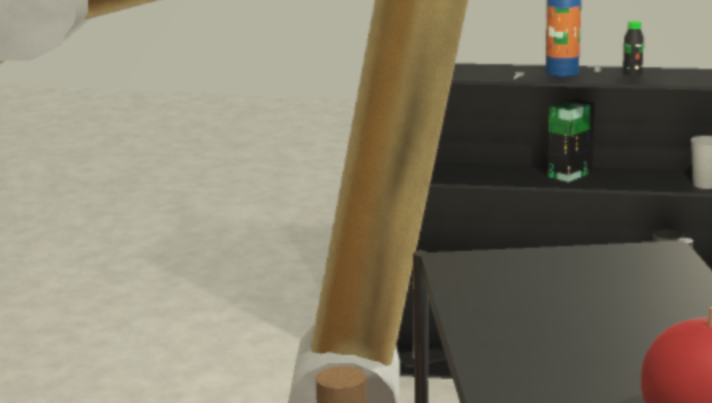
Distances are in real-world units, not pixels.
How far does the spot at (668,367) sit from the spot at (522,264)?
27.5 cm
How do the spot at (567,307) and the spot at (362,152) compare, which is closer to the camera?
The spot at (567,307)
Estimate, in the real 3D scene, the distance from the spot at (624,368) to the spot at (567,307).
9.4 cm
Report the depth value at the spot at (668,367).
65.7 cm
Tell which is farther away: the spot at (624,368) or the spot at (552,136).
The spot at (552,136)
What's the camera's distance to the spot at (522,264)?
92.6 cm
